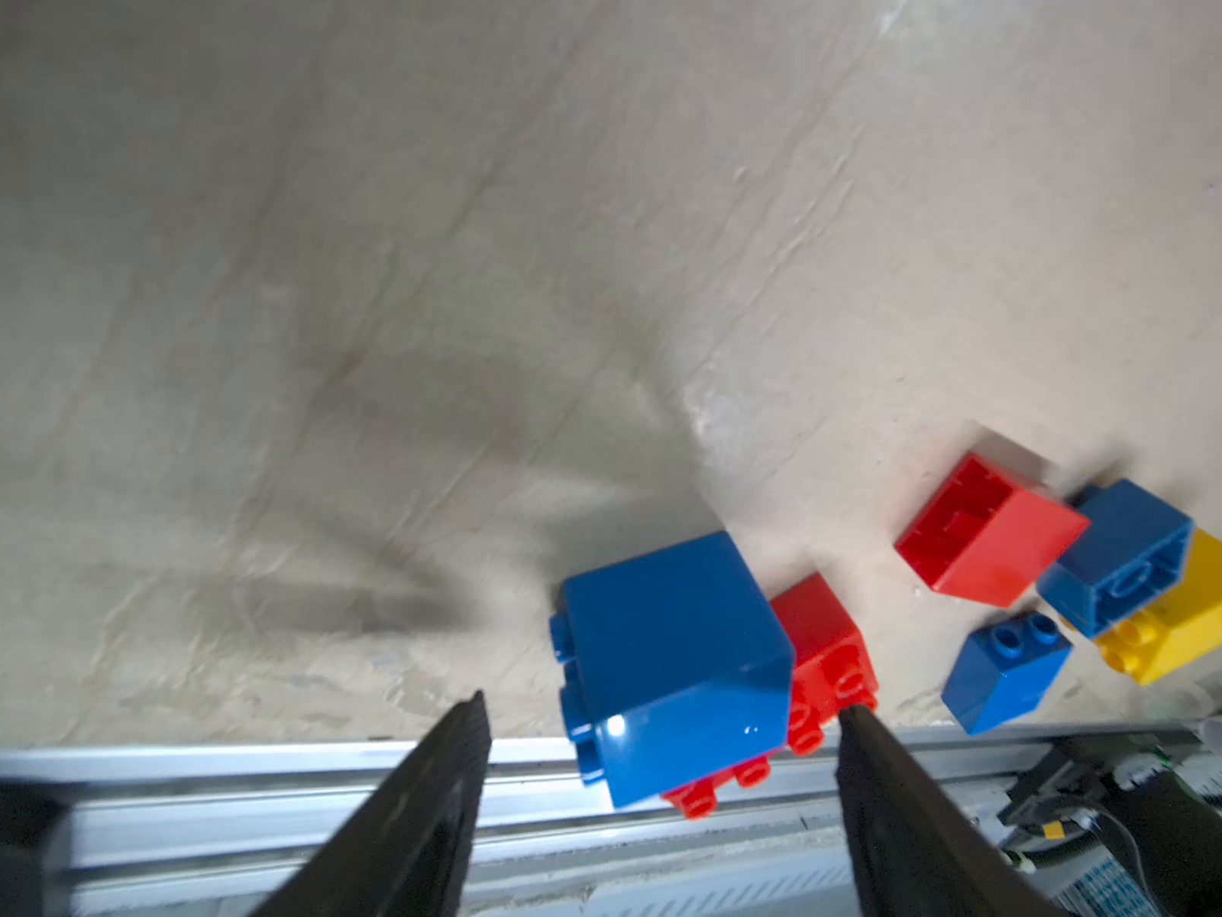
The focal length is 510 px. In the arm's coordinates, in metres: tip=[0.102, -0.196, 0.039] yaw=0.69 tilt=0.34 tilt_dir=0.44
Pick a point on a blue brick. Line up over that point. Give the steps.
Blue brick: pixel (670, 659)
Spot straight below the gripper: (654, 738)
Error right in the picture ≈ 0.005 m
Error up in the picture ≈ 0.010 m
Picture right, in the arm's axes = (cos(yaw), sin(yaw)) = (cos(0.69), sin(0.69)) = (0.771, 0.637)
Picture up, in the arm's axes = (-sin(yaw), cos(yaw)) = (-0.637, 0.771)
Move = error right × picture right + error up × picture up = 0.005 × (0.771, 0.637) + 0.010 × (-0.637, 0.771) = (-0.003, 0.011) m
Goal = tip + move = (0.102, -0.196) + (-0.003, 0.011) = (0.099, -0.185) m
Distance to move = √((-0.003)² + 0.011²) = 0.011 m
Already lined up (within 0.02 m)? 0.011 < 0.02, so yes
